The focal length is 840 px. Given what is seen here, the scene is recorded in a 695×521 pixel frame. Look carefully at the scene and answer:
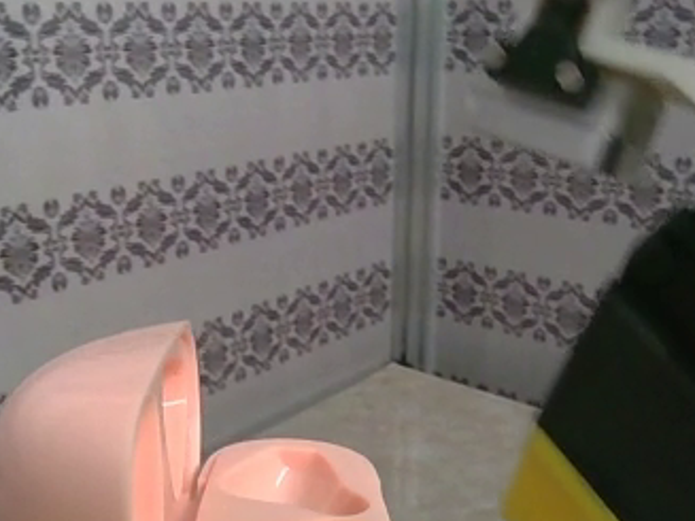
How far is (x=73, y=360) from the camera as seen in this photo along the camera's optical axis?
0.075 meters

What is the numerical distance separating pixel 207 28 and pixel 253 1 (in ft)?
0.188

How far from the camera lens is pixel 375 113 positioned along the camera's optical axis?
86.5 cm

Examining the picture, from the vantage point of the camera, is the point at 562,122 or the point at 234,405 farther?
the point at 234,405

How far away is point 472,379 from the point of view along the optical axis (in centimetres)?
93.5

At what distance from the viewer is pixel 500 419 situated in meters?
0.781

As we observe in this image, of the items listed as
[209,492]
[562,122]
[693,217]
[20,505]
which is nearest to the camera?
[20,505]

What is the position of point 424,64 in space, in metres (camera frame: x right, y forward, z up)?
(0.077, 0.871, 0.199)

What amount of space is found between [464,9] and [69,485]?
0.840 m

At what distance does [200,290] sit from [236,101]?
16.5cm

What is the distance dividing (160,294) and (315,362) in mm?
227

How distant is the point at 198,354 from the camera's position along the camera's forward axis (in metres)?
0.728

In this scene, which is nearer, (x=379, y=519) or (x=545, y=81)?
(x=379, y=519)

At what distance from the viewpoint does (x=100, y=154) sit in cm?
61.5

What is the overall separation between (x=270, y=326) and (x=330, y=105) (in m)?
0.219

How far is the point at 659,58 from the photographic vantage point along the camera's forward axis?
0.189m

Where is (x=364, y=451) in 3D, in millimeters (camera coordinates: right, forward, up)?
(14, 721, -165)

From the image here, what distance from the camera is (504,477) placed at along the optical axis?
681 mm

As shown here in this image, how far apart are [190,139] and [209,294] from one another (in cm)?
13.7

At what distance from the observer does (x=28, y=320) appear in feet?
1.933

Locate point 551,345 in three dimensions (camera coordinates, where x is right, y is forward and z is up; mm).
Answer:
(206, 868, -87)

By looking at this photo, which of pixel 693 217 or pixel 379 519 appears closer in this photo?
pixel 379 519

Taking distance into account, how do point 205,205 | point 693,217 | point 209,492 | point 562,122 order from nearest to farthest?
point 209,492 → point 693,217 → point 562,122 → point 205,205
